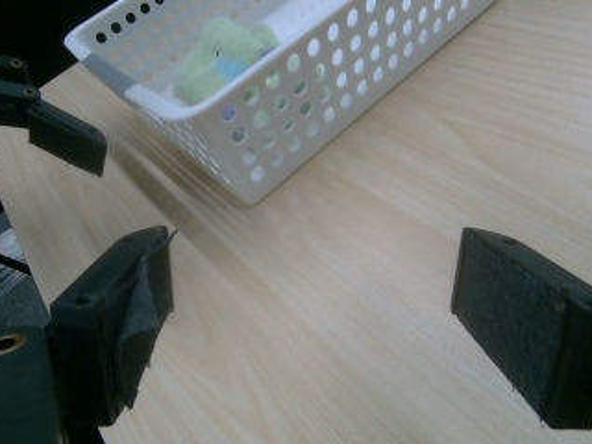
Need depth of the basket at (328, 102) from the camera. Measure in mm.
Close to 243 mm.

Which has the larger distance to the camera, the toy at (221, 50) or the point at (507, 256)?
The toy at (221, 50) is more distant.

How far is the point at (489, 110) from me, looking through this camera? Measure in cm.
Maybe 24.6 cm.

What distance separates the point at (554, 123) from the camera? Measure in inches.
I'd estimate 8.9 in.

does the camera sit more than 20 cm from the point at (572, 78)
yes

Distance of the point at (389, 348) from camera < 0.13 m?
no

